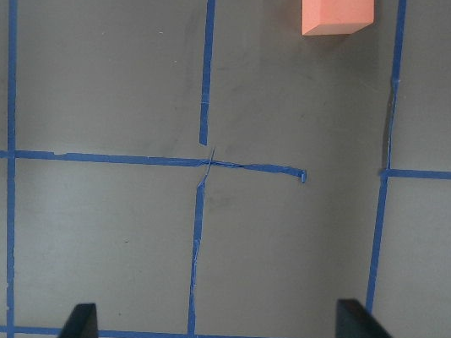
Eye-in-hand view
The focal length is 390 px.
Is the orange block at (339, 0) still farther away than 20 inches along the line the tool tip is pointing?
no
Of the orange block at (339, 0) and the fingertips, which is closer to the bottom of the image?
the fingertips
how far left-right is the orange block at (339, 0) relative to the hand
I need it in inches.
right by 6.0 inches
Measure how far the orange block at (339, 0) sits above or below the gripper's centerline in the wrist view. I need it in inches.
up by 8.4 inches
